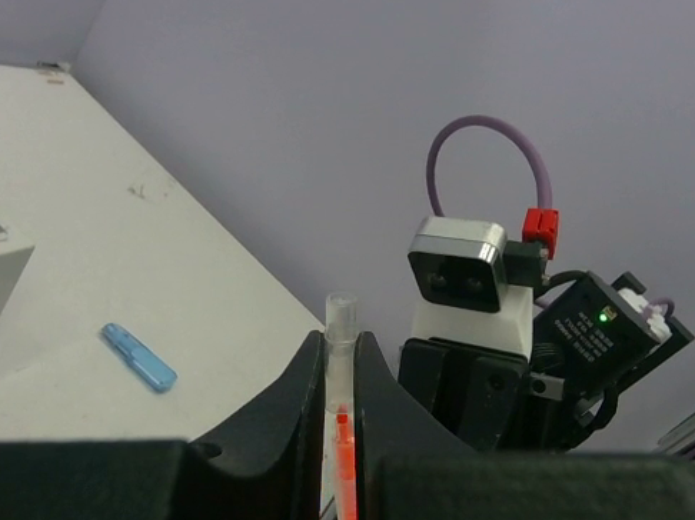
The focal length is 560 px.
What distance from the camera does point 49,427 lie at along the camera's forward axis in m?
0.434

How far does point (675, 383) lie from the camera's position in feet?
2.257

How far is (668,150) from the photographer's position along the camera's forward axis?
2.123ft

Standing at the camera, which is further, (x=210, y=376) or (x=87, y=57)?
(x=87, y=57)

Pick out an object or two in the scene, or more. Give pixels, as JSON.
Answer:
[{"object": "pen", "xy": [343, 392]}]

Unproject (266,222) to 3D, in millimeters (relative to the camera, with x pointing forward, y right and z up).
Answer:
(851, -121, 56)

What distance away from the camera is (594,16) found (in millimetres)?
651

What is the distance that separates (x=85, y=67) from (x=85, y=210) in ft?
1.250

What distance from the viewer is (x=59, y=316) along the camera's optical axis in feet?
1.709

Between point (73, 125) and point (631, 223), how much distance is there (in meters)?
0.743

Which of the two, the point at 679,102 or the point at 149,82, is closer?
the point at 679,102

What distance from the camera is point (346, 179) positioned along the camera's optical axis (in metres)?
0.795

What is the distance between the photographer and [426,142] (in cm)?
74.7

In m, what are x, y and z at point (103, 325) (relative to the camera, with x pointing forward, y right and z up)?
(0.545, -0.236, -0.063)

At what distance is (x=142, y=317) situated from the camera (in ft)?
1.924

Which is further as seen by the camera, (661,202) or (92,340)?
(661,202)

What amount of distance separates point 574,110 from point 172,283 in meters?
0.526

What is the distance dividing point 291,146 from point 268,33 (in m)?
0.159
